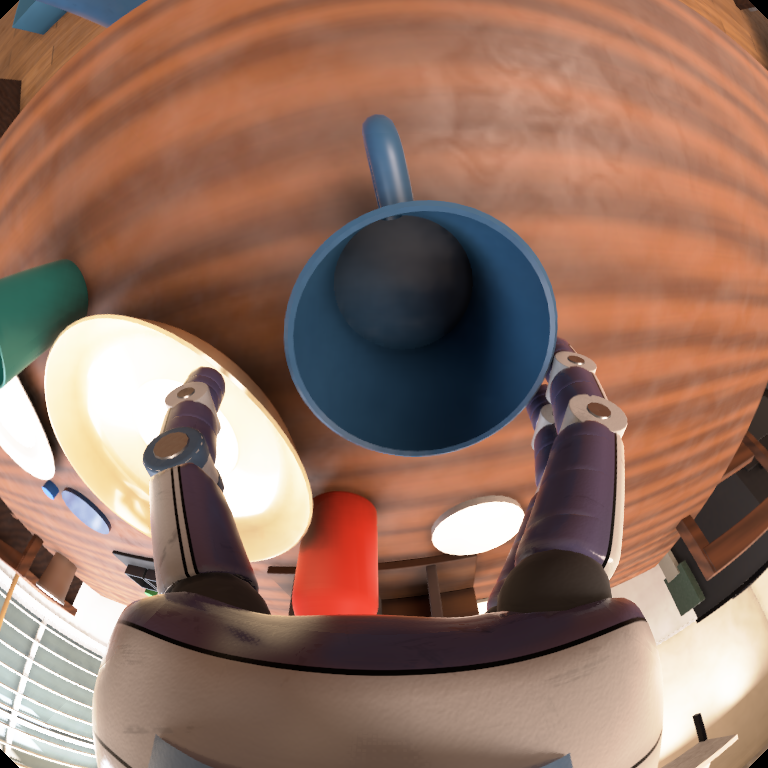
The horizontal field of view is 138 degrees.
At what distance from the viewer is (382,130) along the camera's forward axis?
74 millimetres

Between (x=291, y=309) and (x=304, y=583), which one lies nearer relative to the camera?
(x=291, y=309)

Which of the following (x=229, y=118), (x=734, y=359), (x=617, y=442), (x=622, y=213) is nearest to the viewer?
(x=617, y=442)

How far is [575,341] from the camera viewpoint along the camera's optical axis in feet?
0.66

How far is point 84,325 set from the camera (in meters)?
0.13

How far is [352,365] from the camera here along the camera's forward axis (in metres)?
0.15

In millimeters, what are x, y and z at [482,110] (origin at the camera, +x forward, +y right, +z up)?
(126, 55, 153)

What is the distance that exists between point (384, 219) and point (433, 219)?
0.078 ft

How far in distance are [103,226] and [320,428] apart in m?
0.23

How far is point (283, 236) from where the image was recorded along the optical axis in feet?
0.54

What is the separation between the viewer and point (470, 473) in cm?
26.1

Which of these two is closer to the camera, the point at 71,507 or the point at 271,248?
the point at 271,248

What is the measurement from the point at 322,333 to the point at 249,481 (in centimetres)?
17.2

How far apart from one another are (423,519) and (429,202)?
28.5cm

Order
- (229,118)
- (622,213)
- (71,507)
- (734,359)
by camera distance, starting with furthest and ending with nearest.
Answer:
(71,507) > (734,359) > (622,213) > (229,118)

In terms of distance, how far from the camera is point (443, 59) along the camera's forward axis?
110 mm

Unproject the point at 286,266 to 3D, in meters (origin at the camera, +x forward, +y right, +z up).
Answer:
(0.172, -0.057, 0.069)

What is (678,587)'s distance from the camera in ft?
2.92

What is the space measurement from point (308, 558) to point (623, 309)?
0.30 metres

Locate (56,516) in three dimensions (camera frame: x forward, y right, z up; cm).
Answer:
(34.6, -64.1, -25.9)

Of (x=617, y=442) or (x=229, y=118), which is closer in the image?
(x=617, y=442)

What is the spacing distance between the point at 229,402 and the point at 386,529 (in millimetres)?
198

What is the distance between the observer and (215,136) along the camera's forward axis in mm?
127
